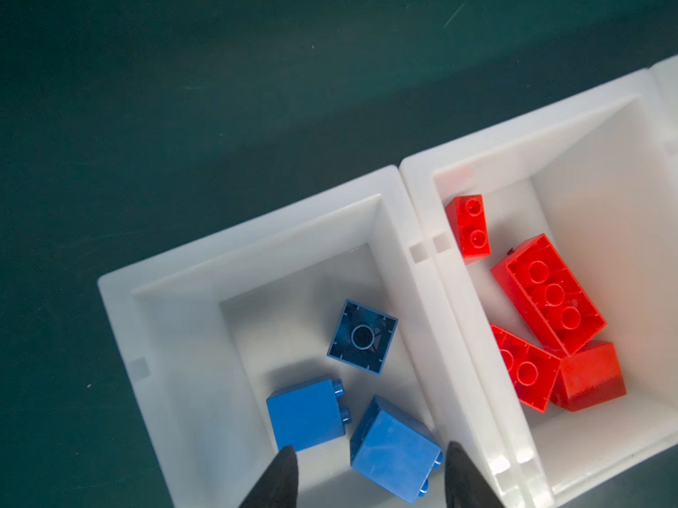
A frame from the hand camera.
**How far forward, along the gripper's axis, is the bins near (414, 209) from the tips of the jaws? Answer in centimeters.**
About 5.9 cm, forward only.

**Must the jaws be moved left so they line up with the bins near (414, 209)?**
no

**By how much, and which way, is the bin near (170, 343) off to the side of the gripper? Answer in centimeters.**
8.0 cm left, roughly.

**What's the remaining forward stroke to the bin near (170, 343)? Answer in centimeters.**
3.6 cm in the pointing direction.

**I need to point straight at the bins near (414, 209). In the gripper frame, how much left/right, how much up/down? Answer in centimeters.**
Move the gripper 2.0 cm right and 5.5 cm up.

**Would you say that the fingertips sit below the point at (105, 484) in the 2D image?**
No.

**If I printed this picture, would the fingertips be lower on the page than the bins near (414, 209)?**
Yes.

